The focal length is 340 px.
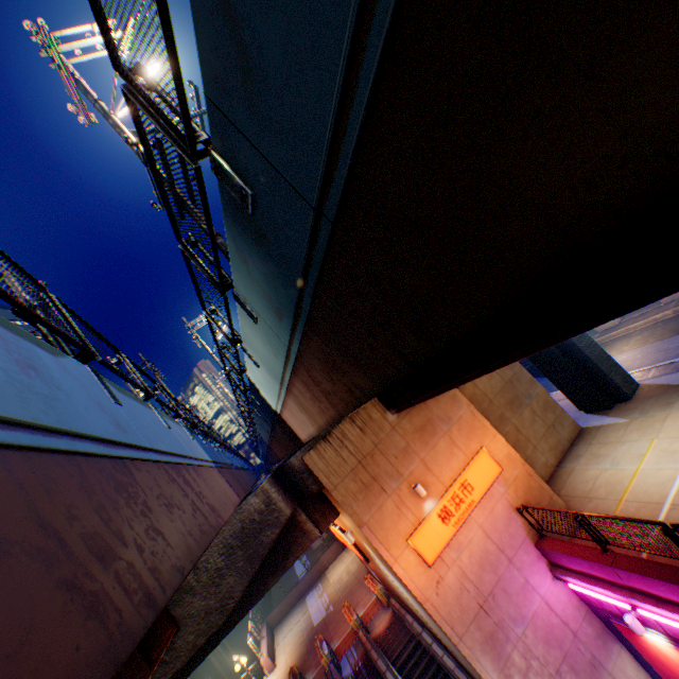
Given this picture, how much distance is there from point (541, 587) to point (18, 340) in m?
15.8

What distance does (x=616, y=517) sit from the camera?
906 centimetres

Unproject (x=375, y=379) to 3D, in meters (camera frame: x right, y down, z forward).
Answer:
(0.35, 0.39, 3.35)

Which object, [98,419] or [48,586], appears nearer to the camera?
[48,586]

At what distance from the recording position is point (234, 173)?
2879 mm

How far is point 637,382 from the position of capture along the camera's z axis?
57.3 ft

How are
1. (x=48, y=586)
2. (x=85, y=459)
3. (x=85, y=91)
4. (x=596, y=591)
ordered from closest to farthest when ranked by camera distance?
(x=48, y=586) < (x=85, y=459) < (x=85, y=91) < (x=596, y=591)

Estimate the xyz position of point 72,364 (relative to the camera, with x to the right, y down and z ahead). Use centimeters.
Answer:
(-282, 26, 359)

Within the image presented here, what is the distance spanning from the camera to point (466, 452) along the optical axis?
13.0 metres

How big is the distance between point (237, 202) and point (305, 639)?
2653 centimetres

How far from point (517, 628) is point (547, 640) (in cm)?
115

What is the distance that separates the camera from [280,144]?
2178mm

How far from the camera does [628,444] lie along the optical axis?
1432 cm

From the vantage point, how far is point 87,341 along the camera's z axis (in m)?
4.40

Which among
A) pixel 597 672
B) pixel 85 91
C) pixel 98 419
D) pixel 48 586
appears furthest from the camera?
pixel 597 672

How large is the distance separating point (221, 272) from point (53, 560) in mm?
3808

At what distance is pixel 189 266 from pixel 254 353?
2.12m

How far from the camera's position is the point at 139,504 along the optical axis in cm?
263

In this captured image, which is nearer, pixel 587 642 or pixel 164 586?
pixel 164 586

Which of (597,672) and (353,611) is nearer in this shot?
(597,672)

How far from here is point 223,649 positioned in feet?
124

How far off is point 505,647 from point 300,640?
51.2 feet

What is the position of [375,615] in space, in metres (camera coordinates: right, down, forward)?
(1.84, 14.27, 17.53)
